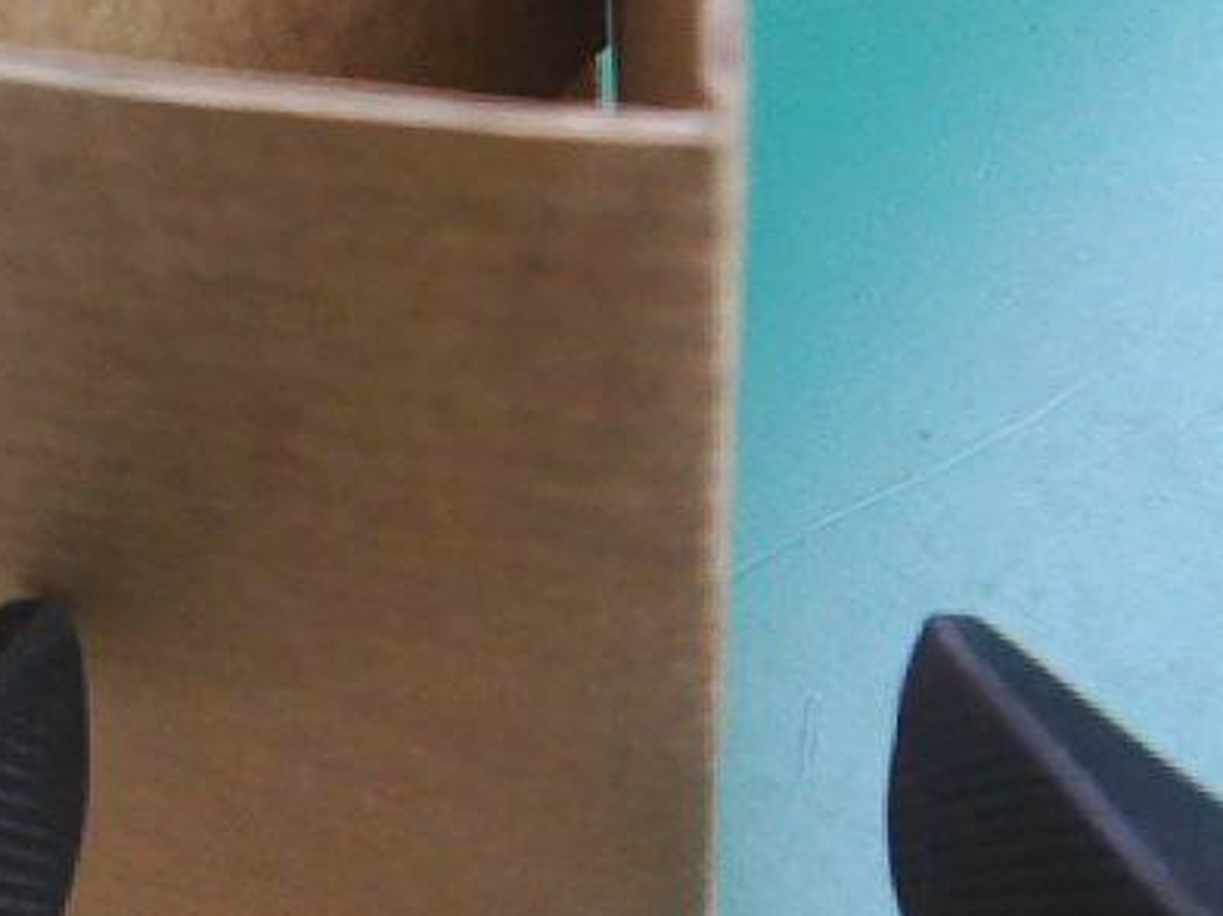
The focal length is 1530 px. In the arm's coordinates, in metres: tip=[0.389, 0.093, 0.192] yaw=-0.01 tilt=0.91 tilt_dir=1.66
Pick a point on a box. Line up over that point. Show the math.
Box: pixel (262, 417)
Spot straight below the gripper: (491, 716)
Gap right in the picture ≈ -0.011 m
Gap up in the picture ≈ 0.009 m
Picture right, in the arm's axes = (cos(yaw), sin(yaw)) = (cos(-0.01), sin(-0.01)) = (1.000, -0.010)
Picture up, in the arm's axes = (-sin(yaw), cos(yaw)) = (0.010, 1.000)
Move = gap right × picture right + gap up × picture up = -0.011 × (1.000, -0.010) + 0.009 × (0.010, 1.000) = (-0.011, 0.009) m
Target = tip + move = (0.389, 0.093) + (-0.011, 0.009) = (0.378, 0.102) m
Distance to move = √((-0.011)² + 0.009²) = 0.014 m
Lined up before the move (within 0.02 m)? 0.014 < 0.02, so yes
